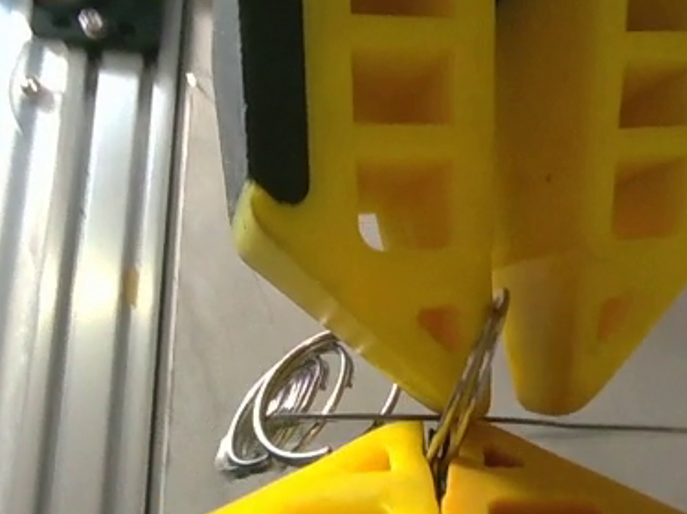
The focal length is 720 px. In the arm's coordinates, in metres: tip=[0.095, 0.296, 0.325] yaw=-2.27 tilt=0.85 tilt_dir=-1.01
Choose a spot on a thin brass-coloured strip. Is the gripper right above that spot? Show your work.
Thin brass-coloured strip: at (465, 395)
Going straight down, the gripper lands at: (242, 456)
Gap right in the picture ~ -0.002 m
Gap up in the picture ~ 0.009 m
Picture right, in the arm's axes = (cos(yaw), sin(yaw)) = (cos(-2.27), sin(-2.27)) = (-0.644, -0.765)
Picture up, in the arm's axes = (-sin(yaw), cos(yaw)) = (0.765, -0.644)
Move = gap right * picture right + gap up * picture up = -0.002 * (-0.644, -0.765) + 0.009 * (0.765, -0.644) = (0.008, -0.004) m
New position = tip + move = (0.095, 0.296) + (0.008, -0.004) = (0.103, 0.292) m
Length of the move = sqrt(0.008**2 + (-0.004)**2) = 0.009 m
Lined up (within 0.02 m)? 0.009 < 0.02, so yes
